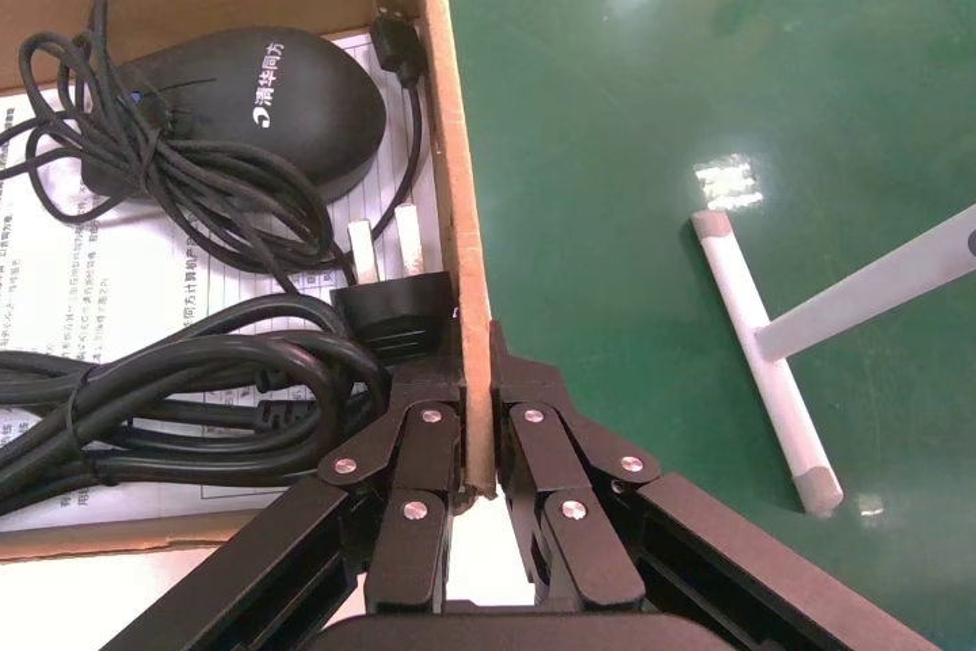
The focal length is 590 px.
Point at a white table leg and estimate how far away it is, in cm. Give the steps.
Pixel: (770, 379)
Opposite edges: (704, 210), (829, 513)
Span in pixels = √((829 − 704)² + (513 − 210)²) = 328 px
Physical span ≈ 59.4 cm
Distance = focal length × physical span / span in pixels = 590 × 59.4 / 328 = 106.8 cm
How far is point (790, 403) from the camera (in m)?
1.053
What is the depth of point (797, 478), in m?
1.041
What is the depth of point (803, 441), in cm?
103.8
